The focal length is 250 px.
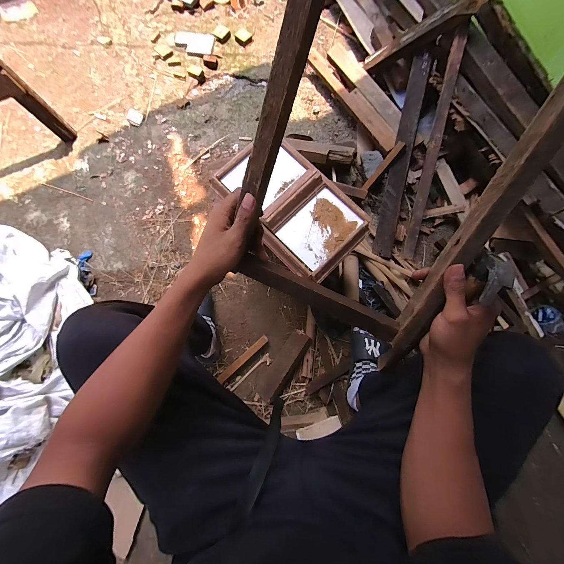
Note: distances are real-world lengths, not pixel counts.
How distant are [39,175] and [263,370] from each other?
118.3 centimetres

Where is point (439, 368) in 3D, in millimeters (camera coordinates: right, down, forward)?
(199, 110, 310)

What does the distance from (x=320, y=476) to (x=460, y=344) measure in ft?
0.990

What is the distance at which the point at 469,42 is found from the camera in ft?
2.390

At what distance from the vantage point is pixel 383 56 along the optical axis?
35.59 inches

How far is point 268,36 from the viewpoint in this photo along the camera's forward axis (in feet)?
3.637

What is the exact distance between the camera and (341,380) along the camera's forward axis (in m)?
0.795

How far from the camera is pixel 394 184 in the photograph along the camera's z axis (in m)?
0.817

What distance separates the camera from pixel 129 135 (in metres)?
1.022

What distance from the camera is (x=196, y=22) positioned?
1.141m

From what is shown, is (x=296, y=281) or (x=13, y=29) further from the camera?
(x=13, y=29)

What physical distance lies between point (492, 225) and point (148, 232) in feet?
3.251

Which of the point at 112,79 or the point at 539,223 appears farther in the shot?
the point at 112,79

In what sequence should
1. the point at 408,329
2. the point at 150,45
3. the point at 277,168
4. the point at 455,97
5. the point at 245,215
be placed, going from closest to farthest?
1. the point at 245,215
2. the point at 408,329
3. the point at 277,168
4. the point at 455,97
5. the point at 150,45

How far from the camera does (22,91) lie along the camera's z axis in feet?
2.727

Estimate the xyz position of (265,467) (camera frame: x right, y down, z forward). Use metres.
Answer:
(-0.026, 0.291, 0.386)

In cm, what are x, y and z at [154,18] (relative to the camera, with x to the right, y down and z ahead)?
(-59.5, -123.1, 114.7)

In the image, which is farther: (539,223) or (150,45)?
(150,45)

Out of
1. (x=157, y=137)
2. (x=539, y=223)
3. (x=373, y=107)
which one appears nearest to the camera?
(x=539, y=223)

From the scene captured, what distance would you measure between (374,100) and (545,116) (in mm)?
856

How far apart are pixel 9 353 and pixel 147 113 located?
102.6 centimetres

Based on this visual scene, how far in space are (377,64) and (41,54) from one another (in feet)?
4.995

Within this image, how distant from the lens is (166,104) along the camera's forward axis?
105.7 centimetres
